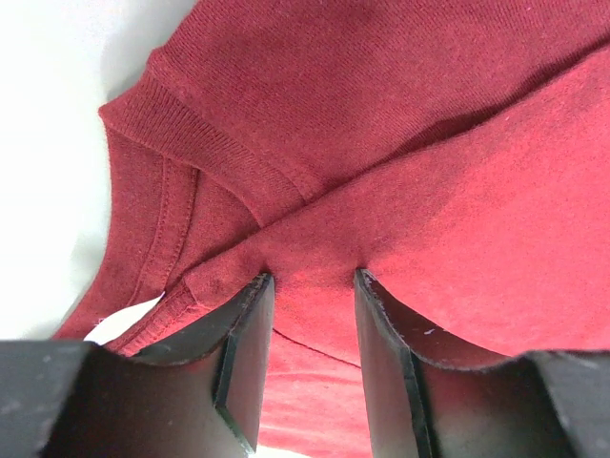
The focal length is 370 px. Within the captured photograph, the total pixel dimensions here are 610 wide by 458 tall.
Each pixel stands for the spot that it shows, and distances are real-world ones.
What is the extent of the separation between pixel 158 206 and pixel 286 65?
0.202 ft

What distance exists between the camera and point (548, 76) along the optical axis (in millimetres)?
101

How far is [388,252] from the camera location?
14.1 centimetres

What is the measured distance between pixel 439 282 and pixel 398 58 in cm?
9.4

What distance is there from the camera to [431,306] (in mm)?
164

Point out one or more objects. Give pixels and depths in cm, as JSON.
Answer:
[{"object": "maroon cloth", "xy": [429, 172], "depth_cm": 11.8}]

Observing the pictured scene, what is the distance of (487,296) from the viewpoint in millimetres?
159

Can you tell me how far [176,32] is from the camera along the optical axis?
0.088m

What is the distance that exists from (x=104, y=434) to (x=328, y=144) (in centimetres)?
9.0

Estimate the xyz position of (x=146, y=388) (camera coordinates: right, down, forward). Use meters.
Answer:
(-0.021, 0.020, 0.047)

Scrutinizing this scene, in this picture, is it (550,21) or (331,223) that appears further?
(331,223)

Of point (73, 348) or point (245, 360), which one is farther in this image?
point (245, 360)

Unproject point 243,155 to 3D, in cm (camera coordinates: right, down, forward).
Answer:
(-2.0, -2.2, 11.0)

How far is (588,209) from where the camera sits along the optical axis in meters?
0.131

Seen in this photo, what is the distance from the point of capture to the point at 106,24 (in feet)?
0.291

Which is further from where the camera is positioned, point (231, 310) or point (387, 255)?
point (387, 255)

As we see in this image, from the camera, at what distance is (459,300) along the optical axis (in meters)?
0.161

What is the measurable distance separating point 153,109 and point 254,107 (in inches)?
1.05
